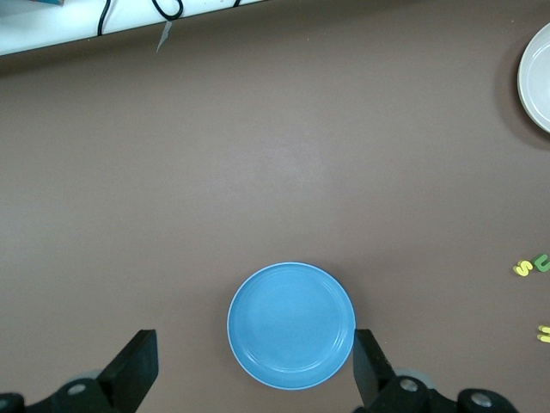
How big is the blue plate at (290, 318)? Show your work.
Actual size ≈ 19.7 cm
Opposite edges: (290, 262), (290, 389)
Size in pixels = 389 − 262 = 127 px
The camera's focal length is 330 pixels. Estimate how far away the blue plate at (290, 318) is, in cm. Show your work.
Distance = focal length × actual size / size in pixels = 330 × 19.7 / 127 = 51.2 cm
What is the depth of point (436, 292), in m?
0.529
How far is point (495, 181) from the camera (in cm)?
52.6
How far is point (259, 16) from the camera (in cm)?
53.7
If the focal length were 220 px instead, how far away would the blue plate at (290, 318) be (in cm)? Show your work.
Distance = focal length × actual size / size in pixels = 220 × 19.7 / 127 = 34.1 cm
